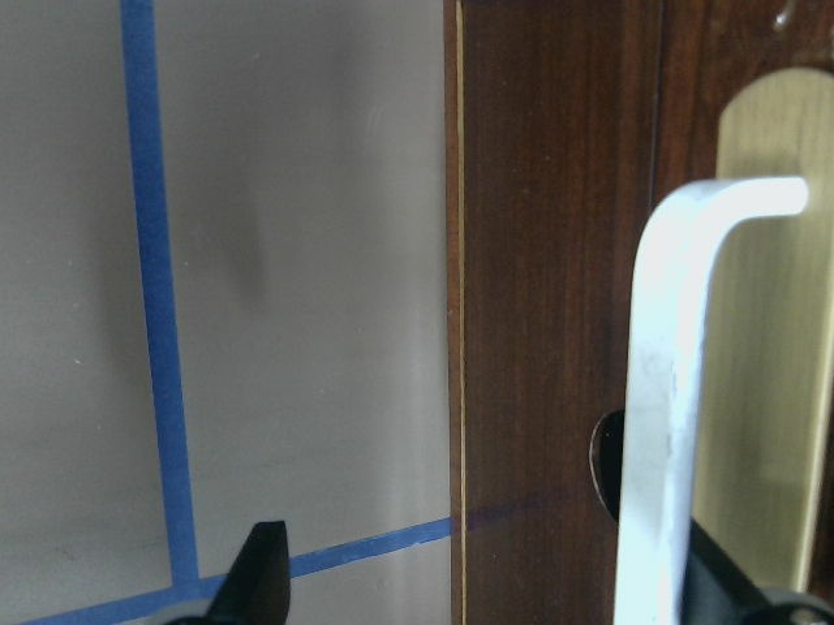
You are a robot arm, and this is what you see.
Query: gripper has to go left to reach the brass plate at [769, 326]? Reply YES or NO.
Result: NO
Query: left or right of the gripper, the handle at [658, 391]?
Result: right
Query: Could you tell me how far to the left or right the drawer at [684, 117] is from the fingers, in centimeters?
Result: 5.4 to the right
